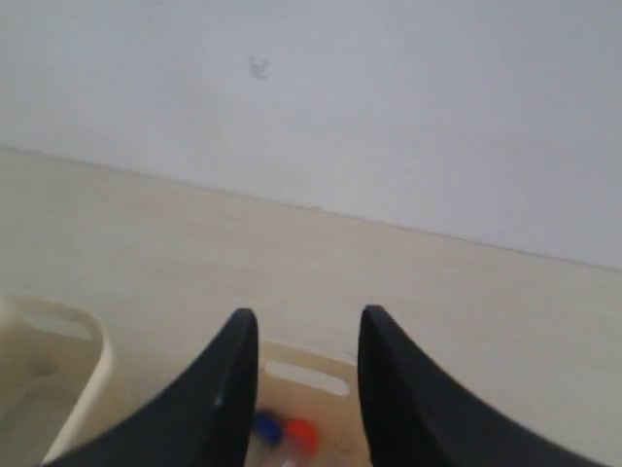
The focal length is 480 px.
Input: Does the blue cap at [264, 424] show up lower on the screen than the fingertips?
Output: yes
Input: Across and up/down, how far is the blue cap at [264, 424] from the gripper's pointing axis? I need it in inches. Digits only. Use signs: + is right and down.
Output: (-1.6, 11.5)
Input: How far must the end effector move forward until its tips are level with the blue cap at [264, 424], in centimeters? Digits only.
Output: 27.5
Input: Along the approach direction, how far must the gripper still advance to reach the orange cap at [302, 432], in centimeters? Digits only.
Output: 27.3
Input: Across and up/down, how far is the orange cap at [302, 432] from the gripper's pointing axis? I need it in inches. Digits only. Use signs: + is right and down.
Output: (-0.1, 11.9)
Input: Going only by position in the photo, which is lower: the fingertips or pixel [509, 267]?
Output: the fingertips
